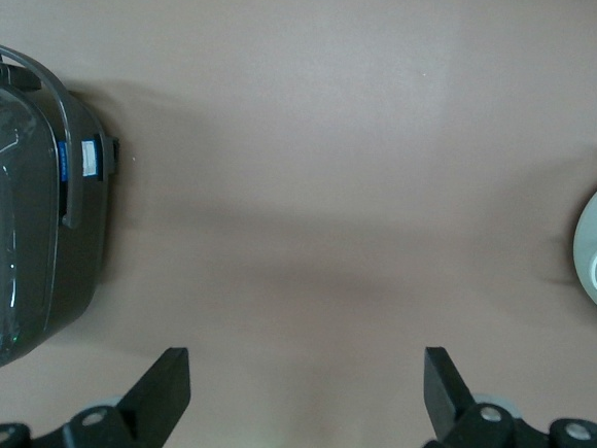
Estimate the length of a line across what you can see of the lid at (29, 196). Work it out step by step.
True size ≈ 28.8 cm
Edges: (29, 101), (29, 347)
Apparent size = 347 − 101 = 246 px
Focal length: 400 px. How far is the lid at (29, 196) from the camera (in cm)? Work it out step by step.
Distance from the camera = focal length × true size / apparent size = 400 × 28.8 / 246 = 46.8 cm
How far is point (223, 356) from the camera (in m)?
0.64
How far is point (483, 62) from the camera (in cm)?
55.5
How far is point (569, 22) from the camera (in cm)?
54.3
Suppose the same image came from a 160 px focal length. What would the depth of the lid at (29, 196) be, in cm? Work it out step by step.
Distance from the camera = focal length × true size / apparent size = 160 × 28.8 / 246 = 18.7 cm
